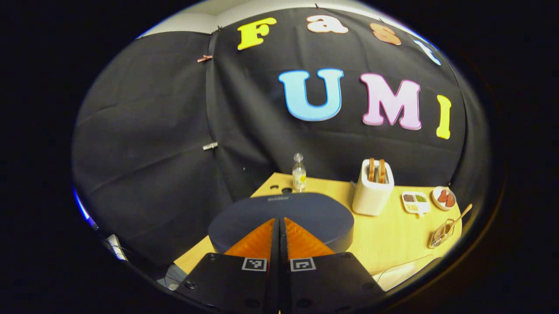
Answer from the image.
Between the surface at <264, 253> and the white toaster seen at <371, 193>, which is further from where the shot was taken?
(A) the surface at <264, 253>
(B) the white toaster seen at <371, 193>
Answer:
(B) the white toaster seen at <371, 193>
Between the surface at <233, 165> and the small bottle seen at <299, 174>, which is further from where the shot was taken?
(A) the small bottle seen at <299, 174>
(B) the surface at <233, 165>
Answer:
(B) the surface at <233, 165>
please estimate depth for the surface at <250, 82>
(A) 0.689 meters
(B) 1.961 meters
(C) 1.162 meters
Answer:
(A) 0.689 meters
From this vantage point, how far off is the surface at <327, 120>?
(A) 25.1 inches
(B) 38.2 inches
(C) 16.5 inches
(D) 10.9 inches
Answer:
(A) 25.1 inches
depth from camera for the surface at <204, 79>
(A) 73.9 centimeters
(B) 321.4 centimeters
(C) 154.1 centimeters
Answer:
(A) 73.9 centimeters
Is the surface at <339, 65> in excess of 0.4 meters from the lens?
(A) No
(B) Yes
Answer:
(B) Yes
